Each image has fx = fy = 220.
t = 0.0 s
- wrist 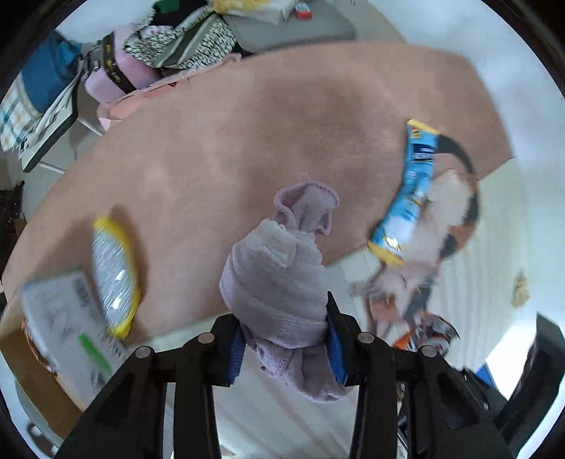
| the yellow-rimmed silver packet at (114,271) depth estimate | 16.4 cm |
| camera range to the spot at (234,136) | 19.2 cm |
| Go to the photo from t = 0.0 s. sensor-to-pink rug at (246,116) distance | 19.1 cm |
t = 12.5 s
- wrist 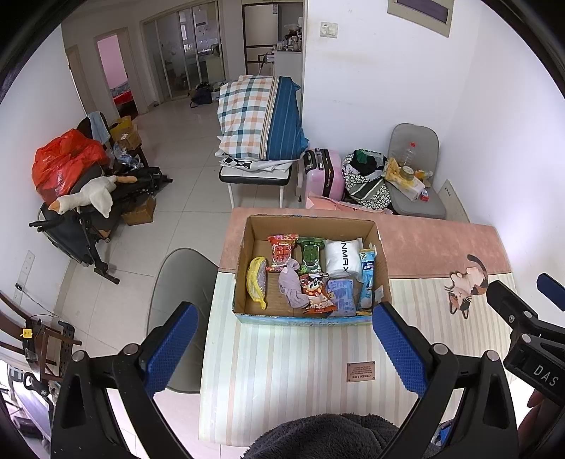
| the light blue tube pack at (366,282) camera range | 50.8 cm |
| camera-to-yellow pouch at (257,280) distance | 51.0 cm |
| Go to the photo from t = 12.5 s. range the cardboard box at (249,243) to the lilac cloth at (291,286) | 15.9 cm |
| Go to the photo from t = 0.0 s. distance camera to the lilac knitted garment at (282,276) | 8.5 cm |
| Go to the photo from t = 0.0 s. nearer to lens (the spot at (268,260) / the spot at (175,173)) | the spot at (268,260) |
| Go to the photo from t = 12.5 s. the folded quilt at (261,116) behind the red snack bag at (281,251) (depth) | 53.9 cm |
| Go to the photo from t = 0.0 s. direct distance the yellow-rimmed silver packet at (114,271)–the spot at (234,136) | 17.9 cm |
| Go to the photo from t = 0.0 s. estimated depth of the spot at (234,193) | 19.8 cm |
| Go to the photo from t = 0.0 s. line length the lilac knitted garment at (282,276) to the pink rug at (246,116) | 17.7 cm |
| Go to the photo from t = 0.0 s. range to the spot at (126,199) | 18.4 cm |
